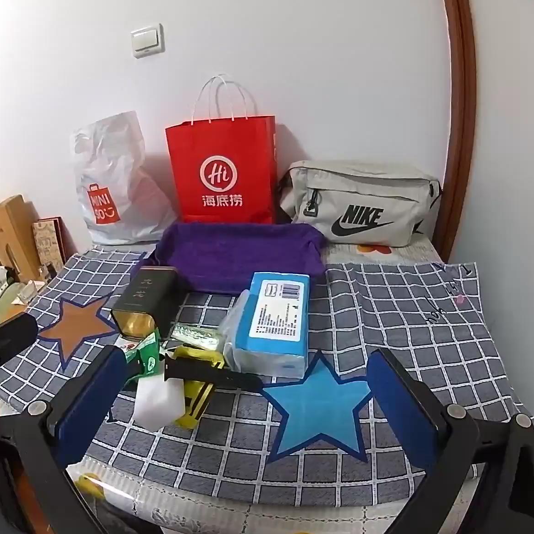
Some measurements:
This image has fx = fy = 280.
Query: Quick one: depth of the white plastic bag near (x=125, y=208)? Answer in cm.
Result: 59.2 cm
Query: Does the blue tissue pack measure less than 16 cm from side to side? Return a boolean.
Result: true
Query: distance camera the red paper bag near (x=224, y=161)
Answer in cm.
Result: 58.3 cm
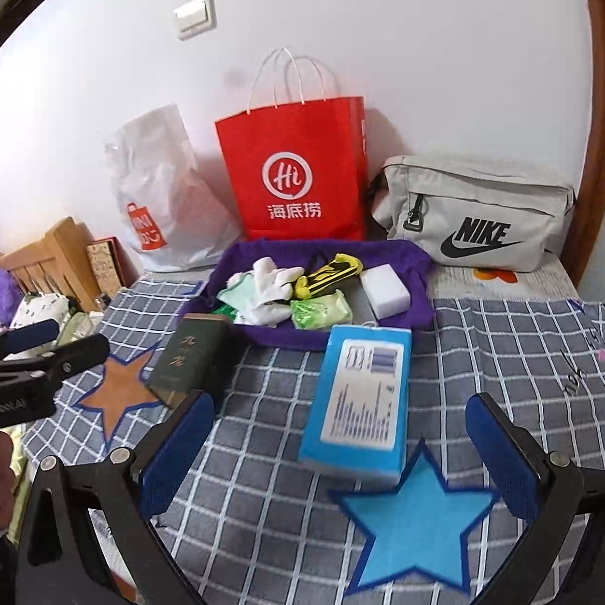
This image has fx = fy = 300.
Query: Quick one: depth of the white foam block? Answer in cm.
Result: 39.3 cm
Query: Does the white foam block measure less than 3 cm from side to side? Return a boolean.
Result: false
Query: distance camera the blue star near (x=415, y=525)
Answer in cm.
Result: 21.4 cm
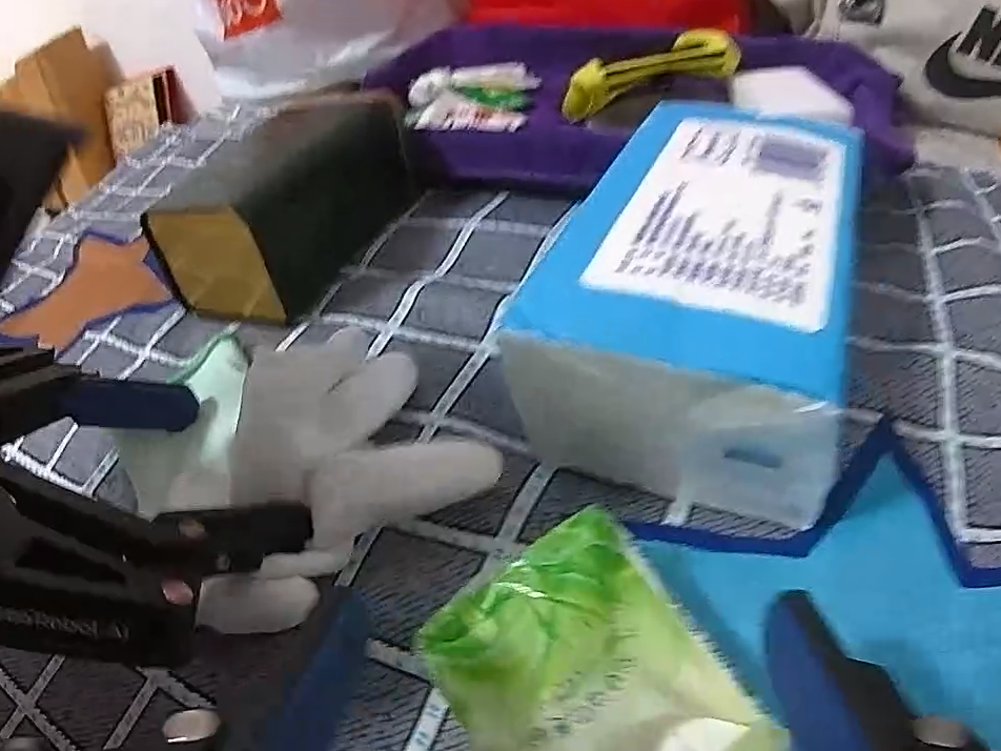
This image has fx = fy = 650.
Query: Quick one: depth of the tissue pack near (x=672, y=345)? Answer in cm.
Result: 14.9 cm
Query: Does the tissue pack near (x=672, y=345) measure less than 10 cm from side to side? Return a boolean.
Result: true
